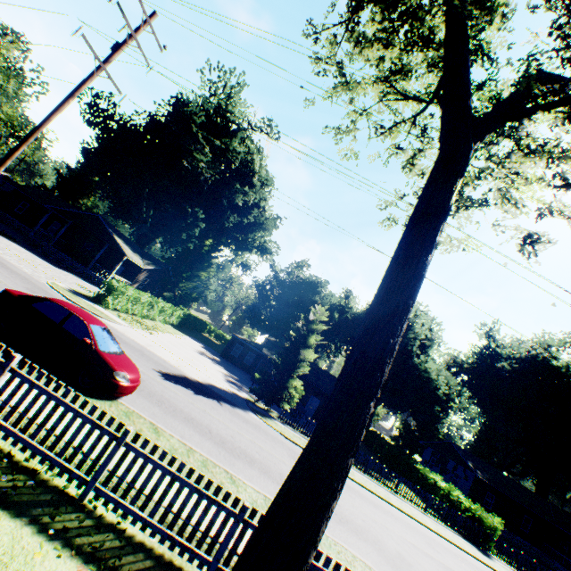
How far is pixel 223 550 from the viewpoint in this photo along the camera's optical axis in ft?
16.0

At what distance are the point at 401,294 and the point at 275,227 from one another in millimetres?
50856

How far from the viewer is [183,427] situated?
10.1 meters

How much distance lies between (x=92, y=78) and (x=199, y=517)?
13.3 m

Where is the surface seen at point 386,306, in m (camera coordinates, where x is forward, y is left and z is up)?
(3.87, -1.37, -0.28)

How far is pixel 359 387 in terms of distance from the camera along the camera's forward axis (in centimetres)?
352

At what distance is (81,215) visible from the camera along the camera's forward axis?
32.3 meters

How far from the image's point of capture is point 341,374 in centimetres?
382

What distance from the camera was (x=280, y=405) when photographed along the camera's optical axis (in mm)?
20250

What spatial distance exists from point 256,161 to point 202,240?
1503cm

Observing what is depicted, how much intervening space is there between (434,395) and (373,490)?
21.1 m

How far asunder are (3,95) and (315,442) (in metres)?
105

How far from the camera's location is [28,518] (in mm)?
4078

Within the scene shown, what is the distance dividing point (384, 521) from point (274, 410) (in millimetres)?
11700

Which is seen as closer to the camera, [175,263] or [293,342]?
[293,342]

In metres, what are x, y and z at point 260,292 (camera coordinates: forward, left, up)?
(62.25, 5.35, -1.46)

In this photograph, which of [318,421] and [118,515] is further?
[118,515]

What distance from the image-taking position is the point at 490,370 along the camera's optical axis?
176 feet

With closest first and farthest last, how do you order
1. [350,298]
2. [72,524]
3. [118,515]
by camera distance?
1. [72,524]
2. [118,515]
3. [350,298]

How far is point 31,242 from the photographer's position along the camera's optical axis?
3128 cm

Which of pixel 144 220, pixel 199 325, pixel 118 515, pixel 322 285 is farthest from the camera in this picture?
pixel 322 285

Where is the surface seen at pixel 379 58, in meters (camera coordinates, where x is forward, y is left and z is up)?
(9.12, -3.01, 7.25)

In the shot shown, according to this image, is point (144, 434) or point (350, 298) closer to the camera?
point (144, 434)
